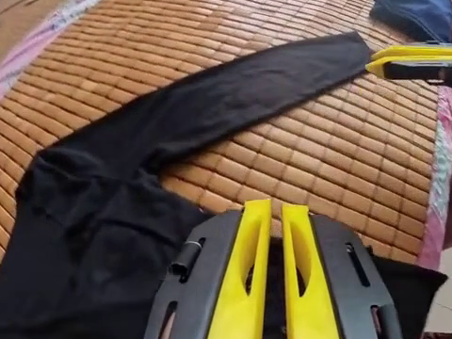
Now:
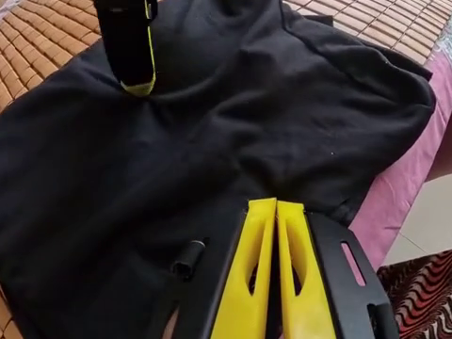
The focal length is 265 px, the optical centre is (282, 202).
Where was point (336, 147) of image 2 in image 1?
out of view
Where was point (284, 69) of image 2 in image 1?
hidden
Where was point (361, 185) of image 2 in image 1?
out of view
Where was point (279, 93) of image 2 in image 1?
out of view
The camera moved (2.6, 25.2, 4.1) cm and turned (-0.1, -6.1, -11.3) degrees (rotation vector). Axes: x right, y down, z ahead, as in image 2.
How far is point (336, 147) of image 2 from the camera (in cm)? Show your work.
Same point in image 1: out of view, so can't triangulate
Depth by eye: about 19.4 cm
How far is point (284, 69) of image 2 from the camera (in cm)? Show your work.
Same point in image 1: hidden, so can't triangulate
Depth by eye: about 21.4 cm
